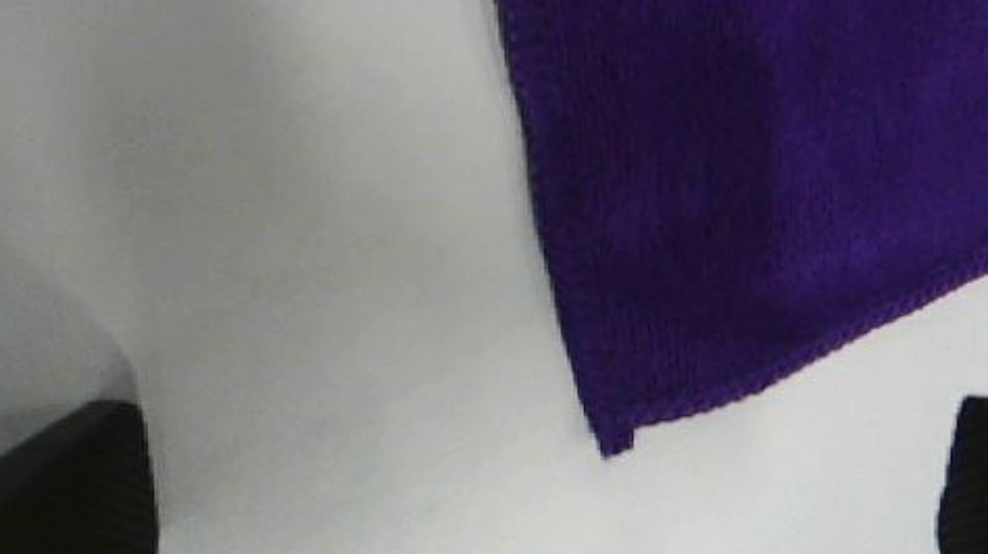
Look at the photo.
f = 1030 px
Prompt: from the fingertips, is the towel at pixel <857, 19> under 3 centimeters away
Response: No.

